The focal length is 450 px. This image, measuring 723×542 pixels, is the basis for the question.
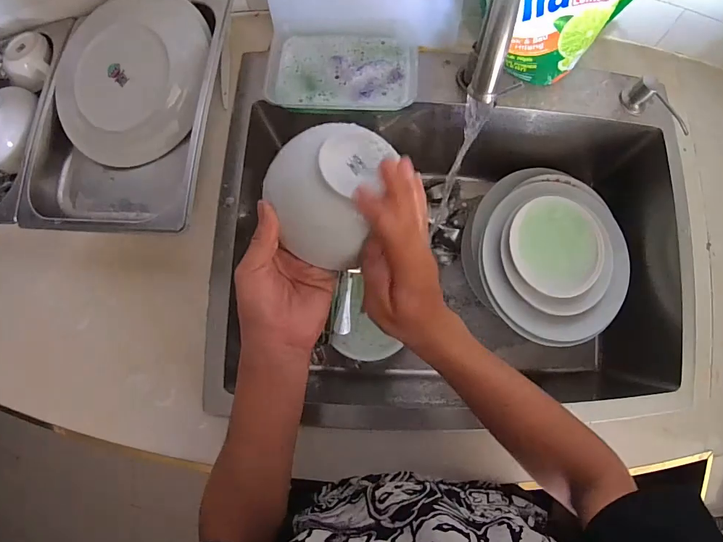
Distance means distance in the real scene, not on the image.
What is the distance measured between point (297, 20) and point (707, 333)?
0.656 m

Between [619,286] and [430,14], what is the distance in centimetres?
44.7

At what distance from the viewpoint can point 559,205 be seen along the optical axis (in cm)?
56.5

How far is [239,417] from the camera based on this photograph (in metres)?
0.347

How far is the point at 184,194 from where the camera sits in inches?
17.04

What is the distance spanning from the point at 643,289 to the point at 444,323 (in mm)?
392

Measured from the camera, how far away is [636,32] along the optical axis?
0.486m

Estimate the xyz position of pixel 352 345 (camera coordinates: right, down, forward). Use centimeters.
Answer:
(-1.2, 10.8, 63.9)

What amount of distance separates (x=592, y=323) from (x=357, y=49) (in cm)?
47.7

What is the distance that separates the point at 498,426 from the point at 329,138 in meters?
0.279

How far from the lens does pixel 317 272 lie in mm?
357

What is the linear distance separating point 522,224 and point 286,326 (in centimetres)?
36.9

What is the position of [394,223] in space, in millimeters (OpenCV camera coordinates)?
(23, -33, 312)

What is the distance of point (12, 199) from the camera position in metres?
0.449

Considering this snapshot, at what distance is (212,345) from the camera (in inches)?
18.75

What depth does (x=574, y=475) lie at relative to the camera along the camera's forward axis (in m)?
0.319

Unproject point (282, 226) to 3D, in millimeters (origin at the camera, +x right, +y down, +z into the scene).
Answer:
(-60, -34, 339)

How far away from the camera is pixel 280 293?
1.123 feet
